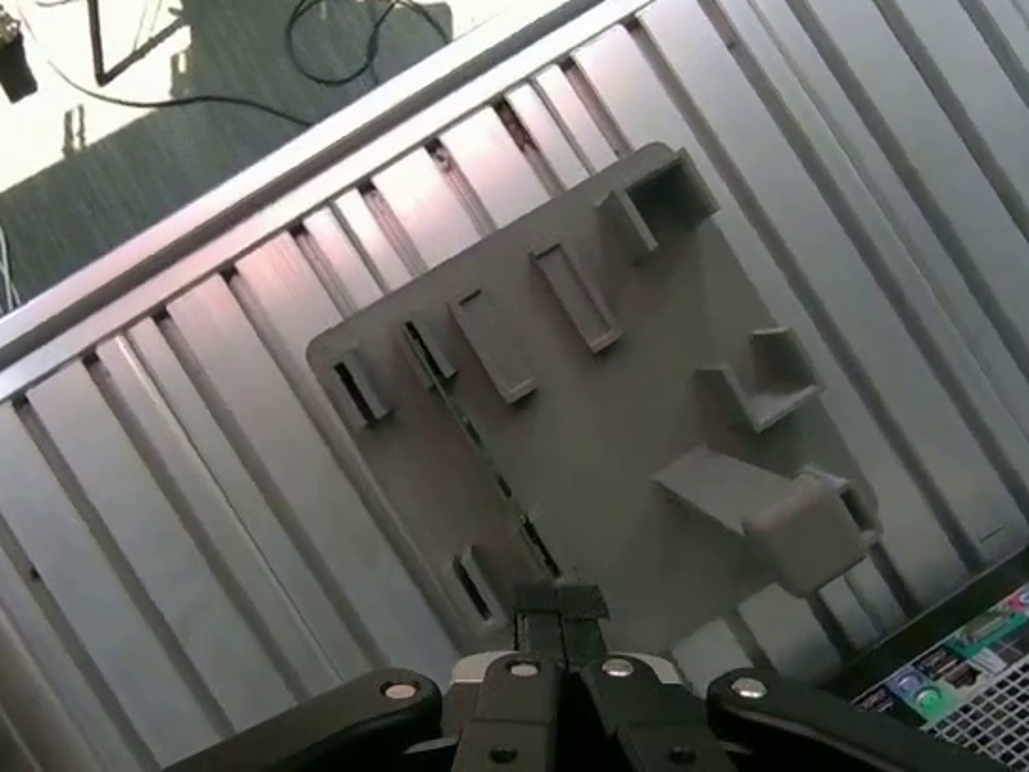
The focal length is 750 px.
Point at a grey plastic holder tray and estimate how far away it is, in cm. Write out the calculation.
Location: (573, 402)
Opposite edges: (485, 239), (707, 619)
Size in pixels = √((707 - 485)² + (619 - 239)²) = 440 px
Real size ≈ 21.5 cm
Depth = focal length · real size / size in pixels = 750 · 21.5 / 440 = 36.6 cm
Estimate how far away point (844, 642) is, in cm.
37.2
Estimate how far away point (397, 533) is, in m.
0.366
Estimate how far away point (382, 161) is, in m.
0.373
